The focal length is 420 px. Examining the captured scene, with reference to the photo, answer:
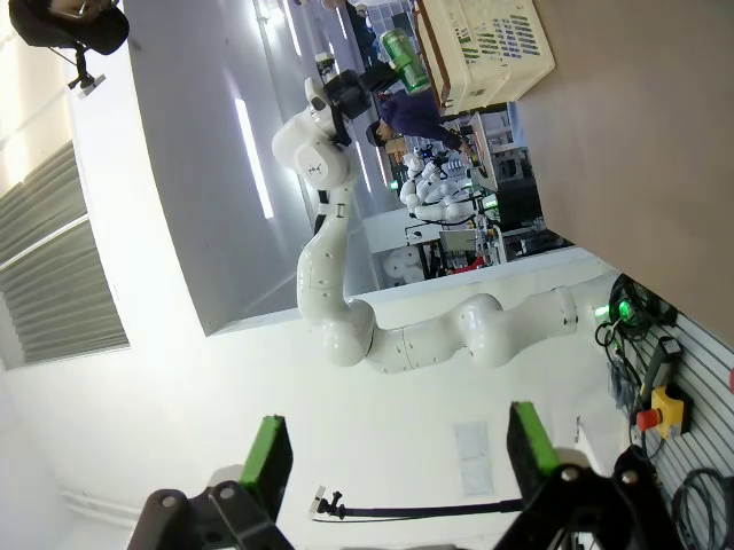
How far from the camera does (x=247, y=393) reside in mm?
2225

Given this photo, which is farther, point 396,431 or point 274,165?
point 274,165

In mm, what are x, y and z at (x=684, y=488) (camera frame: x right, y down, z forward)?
(639, 394, 559)

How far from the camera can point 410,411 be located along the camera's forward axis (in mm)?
2110

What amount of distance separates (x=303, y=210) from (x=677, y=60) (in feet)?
12.31

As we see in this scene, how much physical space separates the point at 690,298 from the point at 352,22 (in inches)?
274.29

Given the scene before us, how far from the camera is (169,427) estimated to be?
2420 millimetres

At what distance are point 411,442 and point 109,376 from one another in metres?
1.98

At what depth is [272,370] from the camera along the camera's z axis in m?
2.16

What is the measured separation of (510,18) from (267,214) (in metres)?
2.76

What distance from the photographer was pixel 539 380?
1963 millimetres

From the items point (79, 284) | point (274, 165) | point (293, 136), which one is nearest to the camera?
point (293, 136)

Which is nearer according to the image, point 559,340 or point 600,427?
point 600,427

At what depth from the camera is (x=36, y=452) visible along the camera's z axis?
2965 millimetres

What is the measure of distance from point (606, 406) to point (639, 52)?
2.11m

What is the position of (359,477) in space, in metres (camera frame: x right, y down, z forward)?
(0.015, 1.127, 2.300)

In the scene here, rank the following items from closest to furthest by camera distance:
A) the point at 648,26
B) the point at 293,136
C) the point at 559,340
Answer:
1. the point at 648,26
2. the point at 293,136
3. the point at 559,340

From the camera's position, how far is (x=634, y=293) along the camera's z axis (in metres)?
0.71

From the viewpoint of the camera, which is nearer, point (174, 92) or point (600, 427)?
point (600, 427)

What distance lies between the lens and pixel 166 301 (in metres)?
2.16

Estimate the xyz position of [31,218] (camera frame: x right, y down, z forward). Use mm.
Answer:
(-2363, -500, 2348)

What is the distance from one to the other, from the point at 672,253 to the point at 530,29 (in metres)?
0.47

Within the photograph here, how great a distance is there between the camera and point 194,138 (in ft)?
7.88
